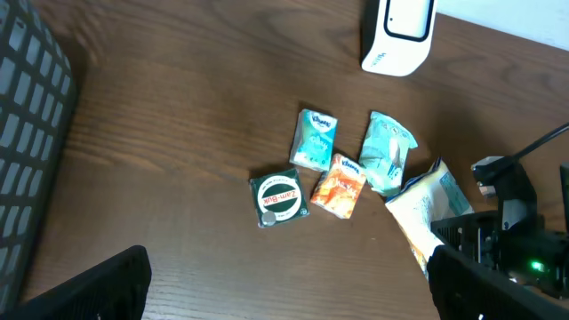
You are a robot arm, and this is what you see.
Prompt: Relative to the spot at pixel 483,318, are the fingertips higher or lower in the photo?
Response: higher

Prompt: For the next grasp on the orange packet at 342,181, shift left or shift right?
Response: right

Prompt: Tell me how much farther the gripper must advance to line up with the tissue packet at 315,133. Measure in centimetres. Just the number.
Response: 28.6

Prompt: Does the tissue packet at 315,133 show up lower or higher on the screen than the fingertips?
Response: higher

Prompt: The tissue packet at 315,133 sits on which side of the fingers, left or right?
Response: right

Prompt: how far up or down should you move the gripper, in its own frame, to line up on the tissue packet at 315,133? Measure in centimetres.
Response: 6.3 down

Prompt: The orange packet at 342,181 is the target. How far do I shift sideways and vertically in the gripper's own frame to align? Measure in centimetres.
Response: 7.2 right, 11.8 down

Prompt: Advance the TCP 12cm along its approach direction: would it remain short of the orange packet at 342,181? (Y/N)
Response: Y

